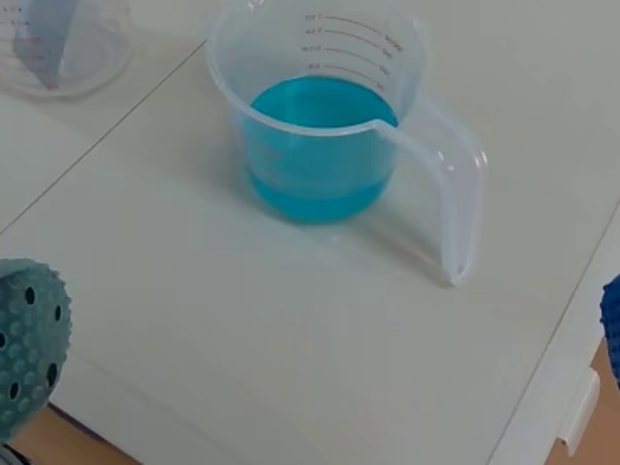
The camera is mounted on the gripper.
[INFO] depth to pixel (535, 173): 36 cm
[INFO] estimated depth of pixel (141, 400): 30 cm
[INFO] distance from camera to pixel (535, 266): 33 cm
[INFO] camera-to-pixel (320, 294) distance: 32 cm
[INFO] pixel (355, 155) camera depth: 29 cm
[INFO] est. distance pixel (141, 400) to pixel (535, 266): 20 cm
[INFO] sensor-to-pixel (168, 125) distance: 38 cm
